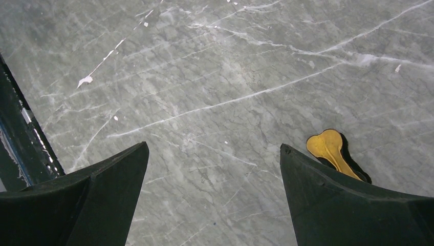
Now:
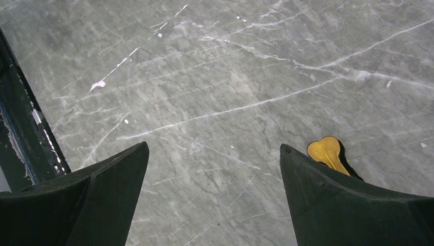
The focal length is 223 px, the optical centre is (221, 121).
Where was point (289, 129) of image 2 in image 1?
[287, 122]
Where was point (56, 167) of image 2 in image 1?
[48, 167]
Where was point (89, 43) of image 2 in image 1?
[74, 36]
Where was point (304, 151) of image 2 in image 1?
[303, 146]
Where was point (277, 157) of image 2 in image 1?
[275, 153]
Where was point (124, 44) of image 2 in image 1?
[109, 35]
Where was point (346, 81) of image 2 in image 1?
[349, 66]
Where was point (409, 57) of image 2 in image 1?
[421, 37]
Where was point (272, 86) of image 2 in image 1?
[267, 75]
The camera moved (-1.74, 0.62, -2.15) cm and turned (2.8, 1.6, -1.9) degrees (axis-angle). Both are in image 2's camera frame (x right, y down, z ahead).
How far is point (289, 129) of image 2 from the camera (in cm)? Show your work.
Match in image 1: (287, 122)
Lens distortion: small
Without the rotation = (287, 122) rotated by (-2.8, -1.6, 1.9) degrees = (280, 135)
Parallax in x = 280 - 289 = -9 px, too small to triangulate
Estimated depth ≈ 28.4 cm
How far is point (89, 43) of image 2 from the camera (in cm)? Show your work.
Match in image 1: (74, 36)
Lens distortion: small
Without the rotation = (74, 36) rotated by (-2.8, -1.6, 1.9) degrees = (70, 42)
Parallax in x = 70 - 89 = -19 px
Pixels from centre = 70 - 221 = -151 px
Depth = (focal length × move right - pixels from centre × move ahead) / parallax = (223 × (-1.74) - (-151) × (-2.15)) / (-19) = (-388.02 - 324.65) / (-19) = -712.67 / (-19) = 37.5 cm
